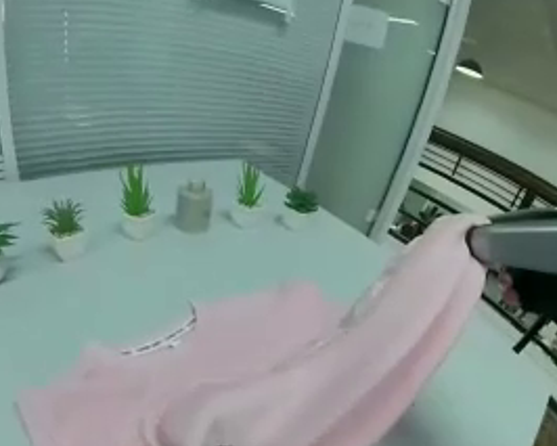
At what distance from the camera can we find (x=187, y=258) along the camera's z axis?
50.2 centimetres

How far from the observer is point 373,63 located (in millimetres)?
1704

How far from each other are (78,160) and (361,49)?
147.5 cm

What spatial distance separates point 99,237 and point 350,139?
1.589m

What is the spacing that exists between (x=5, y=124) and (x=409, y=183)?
2200 mm

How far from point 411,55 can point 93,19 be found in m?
1.687

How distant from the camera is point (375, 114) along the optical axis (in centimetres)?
184.8

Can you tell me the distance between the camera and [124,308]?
0.361 metres

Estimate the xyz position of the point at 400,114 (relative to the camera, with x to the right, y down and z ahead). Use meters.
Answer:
(0.736, -0.656, 1.944)

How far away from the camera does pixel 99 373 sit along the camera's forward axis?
0.256 metres

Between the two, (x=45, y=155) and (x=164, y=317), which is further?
(x=45, y=155)

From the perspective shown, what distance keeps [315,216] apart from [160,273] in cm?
43.6

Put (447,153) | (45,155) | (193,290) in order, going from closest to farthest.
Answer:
(193,290) < (45,155) < (447,153)

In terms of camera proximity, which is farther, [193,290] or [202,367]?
[193,290]

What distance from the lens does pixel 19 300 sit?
1.033ft

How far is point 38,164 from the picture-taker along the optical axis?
0.701 m

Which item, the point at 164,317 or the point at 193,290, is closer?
the point at 164,317

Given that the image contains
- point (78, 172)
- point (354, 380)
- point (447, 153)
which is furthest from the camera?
point (447, 153)

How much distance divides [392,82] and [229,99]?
1177mm

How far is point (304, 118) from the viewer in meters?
1.308

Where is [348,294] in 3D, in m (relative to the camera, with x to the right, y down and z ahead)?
(0.120, 0.115, 0.532)

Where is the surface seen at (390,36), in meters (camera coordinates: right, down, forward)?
(0.623, -0.999, 1.677)

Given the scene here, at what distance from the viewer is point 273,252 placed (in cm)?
58.9
